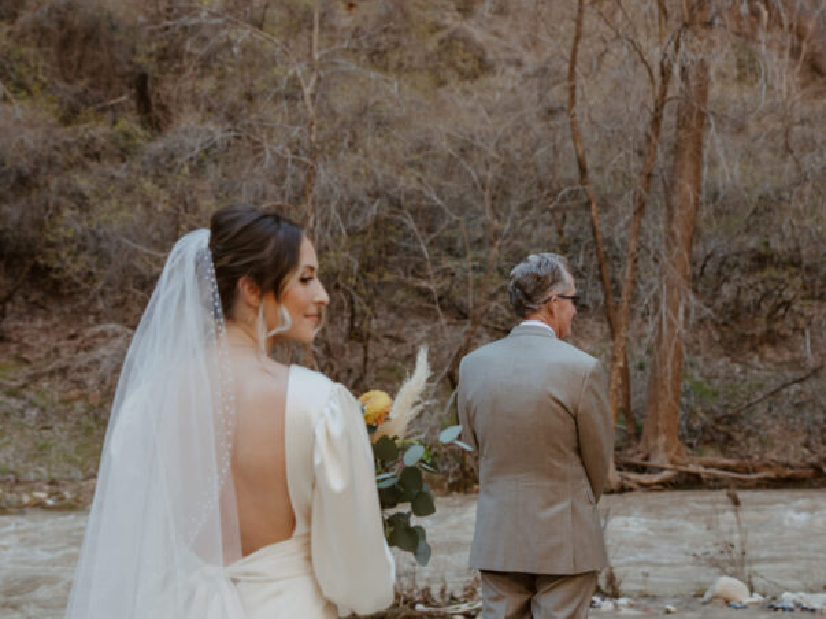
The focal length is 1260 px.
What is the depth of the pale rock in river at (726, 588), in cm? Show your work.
Edges: (703, 595), (751, 598)
Real span ≈ 37.4 cm
Apparent span = √((751 − 703)² + (598 − 595)²) = 48 px
Distance = focal length × real span ÷ apparent span = 1260 × 37.4 ÷ 48 = 981.8 cm
